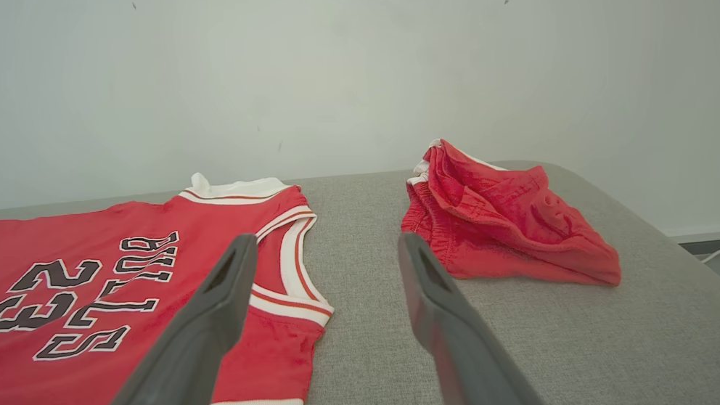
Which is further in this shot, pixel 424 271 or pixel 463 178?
pixel 463 178

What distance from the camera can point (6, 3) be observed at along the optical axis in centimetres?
47.4

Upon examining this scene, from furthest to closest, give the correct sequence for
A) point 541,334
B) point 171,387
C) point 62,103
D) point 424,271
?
1. point 62,103
2. point 541,334
3. point 424,271
4. point 171,387

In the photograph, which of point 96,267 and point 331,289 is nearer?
point 331,289

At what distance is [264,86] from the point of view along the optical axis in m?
0.566

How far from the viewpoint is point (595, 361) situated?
0.237 metres

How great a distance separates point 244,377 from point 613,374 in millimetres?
234

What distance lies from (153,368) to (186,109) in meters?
0.596

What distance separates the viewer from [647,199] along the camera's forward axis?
73.4cm

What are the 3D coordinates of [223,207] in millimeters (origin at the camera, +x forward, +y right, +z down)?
(393, -155, 6)

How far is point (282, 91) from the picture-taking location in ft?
1.878

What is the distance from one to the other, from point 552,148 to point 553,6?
9.28 inches

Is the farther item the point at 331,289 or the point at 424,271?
the point at 331,289

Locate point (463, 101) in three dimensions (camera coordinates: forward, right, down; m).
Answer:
(0.607, 0.173, -0.168)

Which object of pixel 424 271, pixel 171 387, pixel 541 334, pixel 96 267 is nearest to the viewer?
pixel 171 387

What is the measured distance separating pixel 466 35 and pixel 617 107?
310 millimetres

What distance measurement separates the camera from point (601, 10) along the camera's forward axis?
55.7 centimetres

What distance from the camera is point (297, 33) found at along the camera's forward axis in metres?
0.534

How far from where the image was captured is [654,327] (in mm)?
261

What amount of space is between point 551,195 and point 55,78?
0.710 m

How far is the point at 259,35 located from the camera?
0.530m

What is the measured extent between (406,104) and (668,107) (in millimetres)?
473

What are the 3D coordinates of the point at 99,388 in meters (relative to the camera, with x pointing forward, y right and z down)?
(0.212, -0.167, 0.120)
